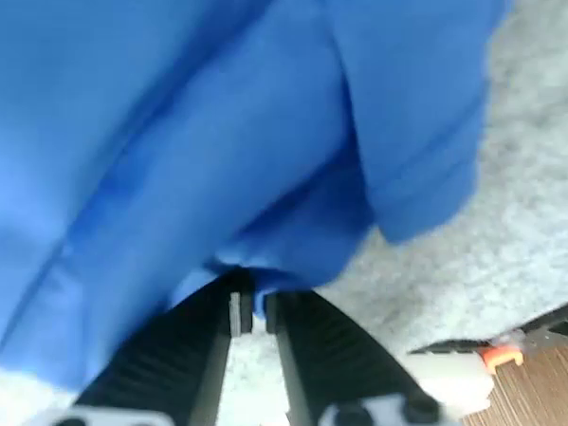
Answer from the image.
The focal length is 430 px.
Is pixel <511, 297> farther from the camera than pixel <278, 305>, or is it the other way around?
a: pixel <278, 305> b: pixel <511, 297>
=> b
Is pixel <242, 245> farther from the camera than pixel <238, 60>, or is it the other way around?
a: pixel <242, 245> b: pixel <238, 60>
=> a
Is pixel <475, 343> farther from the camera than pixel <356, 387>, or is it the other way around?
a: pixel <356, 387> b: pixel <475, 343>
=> b
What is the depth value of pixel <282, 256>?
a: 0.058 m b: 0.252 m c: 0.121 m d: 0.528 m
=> c
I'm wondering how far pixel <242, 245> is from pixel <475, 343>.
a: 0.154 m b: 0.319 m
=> a
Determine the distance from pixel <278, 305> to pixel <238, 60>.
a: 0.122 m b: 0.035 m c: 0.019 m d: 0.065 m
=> d
